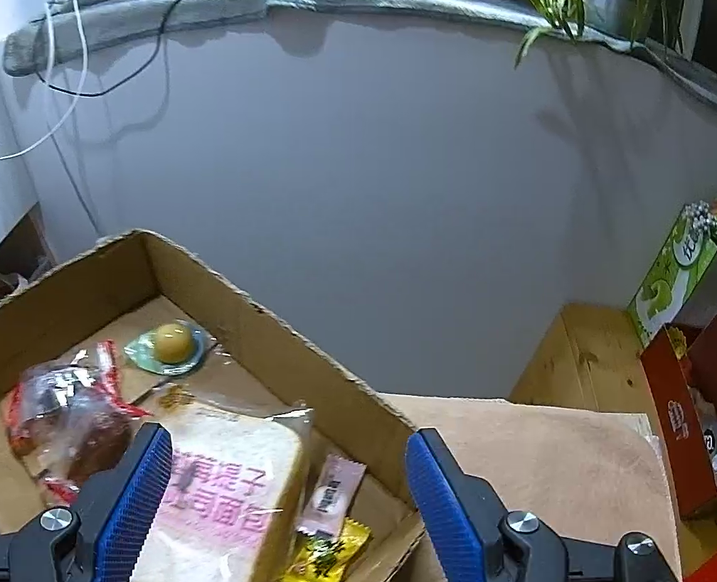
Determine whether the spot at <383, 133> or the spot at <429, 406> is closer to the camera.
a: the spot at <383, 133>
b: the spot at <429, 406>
b
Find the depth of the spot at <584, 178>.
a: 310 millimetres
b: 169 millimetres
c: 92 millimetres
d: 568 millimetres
d
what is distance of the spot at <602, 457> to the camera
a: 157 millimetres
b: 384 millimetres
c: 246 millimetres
c
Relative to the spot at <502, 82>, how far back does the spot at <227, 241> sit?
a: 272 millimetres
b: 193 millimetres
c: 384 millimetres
b
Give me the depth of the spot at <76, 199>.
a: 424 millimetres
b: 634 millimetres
b
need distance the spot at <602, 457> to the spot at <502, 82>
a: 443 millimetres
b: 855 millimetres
a
